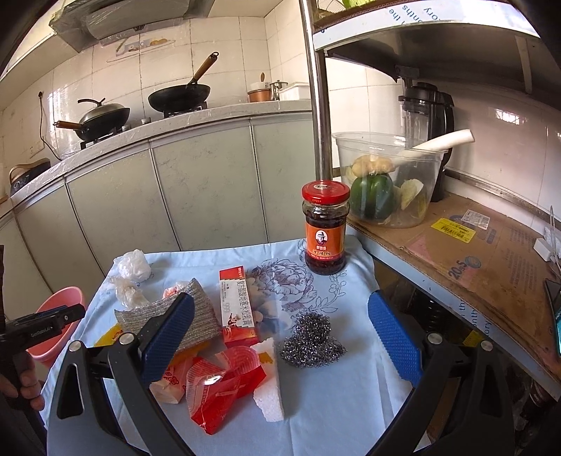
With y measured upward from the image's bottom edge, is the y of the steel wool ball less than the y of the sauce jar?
Yes
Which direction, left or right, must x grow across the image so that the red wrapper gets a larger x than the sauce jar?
Left
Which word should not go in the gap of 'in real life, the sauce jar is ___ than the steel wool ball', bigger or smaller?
Smaller
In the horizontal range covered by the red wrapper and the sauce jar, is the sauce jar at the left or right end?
Right
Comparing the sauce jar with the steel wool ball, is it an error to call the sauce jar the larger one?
No
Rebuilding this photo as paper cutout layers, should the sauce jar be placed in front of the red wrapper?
No
